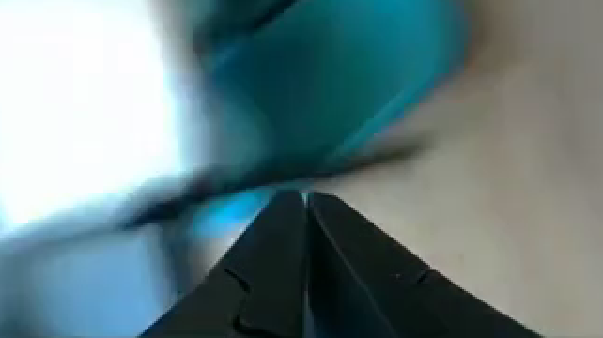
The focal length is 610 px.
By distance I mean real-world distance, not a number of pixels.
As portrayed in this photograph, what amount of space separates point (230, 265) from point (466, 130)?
0.251 meters

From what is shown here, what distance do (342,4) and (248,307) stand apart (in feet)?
0.877

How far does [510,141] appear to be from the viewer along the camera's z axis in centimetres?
29.4

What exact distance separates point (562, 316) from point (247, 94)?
20.0 centimetres

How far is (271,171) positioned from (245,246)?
27.5cm

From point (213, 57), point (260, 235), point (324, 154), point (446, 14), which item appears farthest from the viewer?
point (213, 57)

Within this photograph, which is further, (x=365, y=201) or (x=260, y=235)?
(x=365, y=201)

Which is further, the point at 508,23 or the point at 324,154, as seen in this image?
the point at 324,154

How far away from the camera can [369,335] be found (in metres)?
0.070

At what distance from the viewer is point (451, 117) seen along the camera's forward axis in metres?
0.312

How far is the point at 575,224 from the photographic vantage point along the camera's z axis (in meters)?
0.280

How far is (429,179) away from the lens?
32.4cm

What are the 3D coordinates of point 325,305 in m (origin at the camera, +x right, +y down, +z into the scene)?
(0.003, 0.019, 0.087)

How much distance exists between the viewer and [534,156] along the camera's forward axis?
28.7 centimetres

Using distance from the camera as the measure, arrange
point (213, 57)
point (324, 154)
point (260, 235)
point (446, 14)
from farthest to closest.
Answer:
1. point (213, 57)
2. point (324, 154)
3. point (446, 14)
4. point (260, 235)

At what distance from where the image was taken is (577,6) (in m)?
0.266

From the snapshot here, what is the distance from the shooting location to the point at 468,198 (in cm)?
31.1

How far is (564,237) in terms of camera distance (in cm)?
28.4

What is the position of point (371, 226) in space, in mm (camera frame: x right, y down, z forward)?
(10, 8, 91)

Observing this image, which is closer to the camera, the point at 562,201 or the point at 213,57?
the point at 562,201

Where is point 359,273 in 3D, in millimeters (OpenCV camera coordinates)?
(7, 12, 76)

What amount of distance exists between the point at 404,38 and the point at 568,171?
0.094 meters
